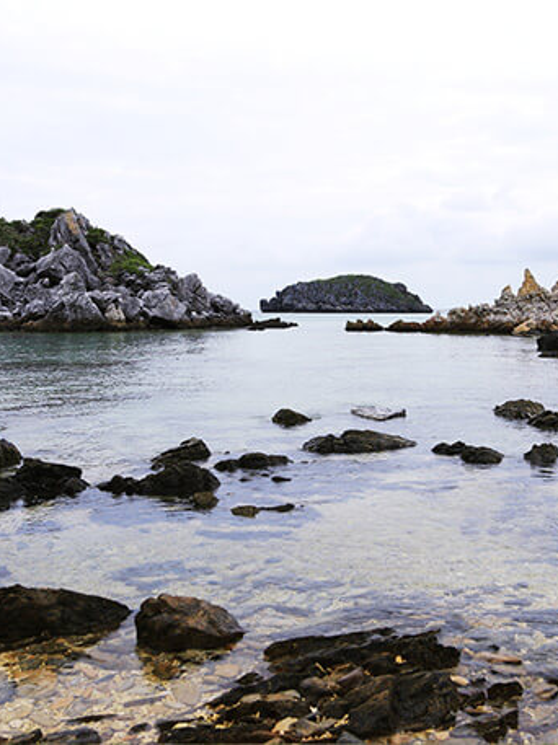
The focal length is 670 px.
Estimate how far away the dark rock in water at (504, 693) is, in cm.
677.7
